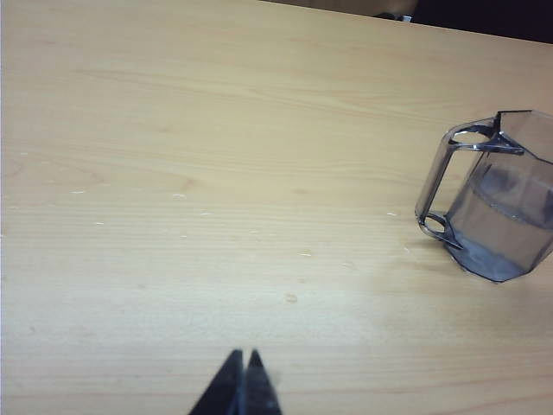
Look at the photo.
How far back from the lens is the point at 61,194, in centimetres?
29.2 cm

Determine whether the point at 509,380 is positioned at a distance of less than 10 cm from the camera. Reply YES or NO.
NO

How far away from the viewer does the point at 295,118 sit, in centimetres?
43.6 cm

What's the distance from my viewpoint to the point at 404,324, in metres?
0.249 m

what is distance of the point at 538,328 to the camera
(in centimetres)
26.2 cm

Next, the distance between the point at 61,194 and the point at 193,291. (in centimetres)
13.4 cm

